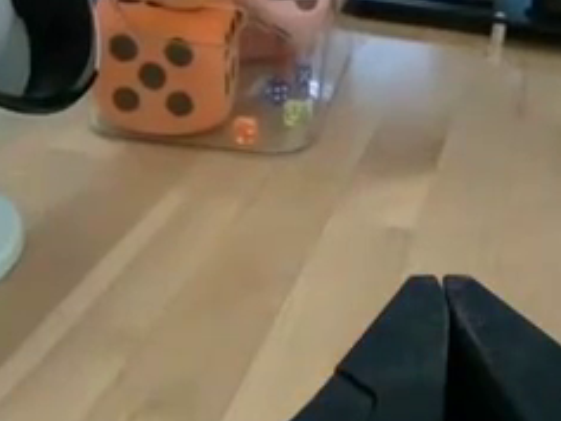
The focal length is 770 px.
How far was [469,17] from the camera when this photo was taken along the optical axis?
764 mm

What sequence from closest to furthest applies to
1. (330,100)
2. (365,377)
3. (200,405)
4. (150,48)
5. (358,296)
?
(365,377) < (200,405) < (358,296) < (150,48) < (330,100)

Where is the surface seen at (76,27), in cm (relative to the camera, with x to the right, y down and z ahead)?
(-9.1, -8.3, 35.3)

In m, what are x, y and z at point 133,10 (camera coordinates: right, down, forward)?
(-0.094, -0.130, 0.504)

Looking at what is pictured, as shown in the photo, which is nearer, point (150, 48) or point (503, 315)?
point (503, 315)

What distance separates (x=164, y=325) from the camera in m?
0.370

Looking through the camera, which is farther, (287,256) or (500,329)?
(287,256)

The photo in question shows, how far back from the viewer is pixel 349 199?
0.478 meters

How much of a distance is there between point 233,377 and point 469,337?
0.265 meters

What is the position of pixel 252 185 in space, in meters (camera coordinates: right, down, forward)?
(-0.016, -0.016, 0.489)

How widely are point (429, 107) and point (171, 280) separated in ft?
0.951

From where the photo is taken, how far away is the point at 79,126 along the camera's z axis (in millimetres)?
551

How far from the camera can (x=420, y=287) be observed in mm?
99

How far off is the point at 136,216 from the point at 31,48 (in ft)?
0.413

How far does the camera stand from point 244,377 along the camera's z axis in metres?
0.339

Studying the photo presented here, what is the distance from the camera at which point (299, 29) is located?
55.6cm

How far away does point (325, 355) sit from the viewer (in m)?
0.351

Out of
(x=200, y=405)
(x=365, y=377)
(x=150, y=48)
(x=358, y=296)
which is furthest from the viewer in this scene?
(x=150, y=48)

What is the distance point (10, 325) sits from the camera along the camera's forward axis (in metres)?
0.367

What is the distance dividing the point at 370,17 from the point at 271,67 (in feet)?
0.889

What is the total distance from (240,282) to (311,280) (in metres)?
0.037

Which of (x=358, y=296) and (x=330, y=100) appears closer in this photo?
(x=358, y=296)

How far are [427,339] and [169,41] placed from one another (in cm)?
44.9
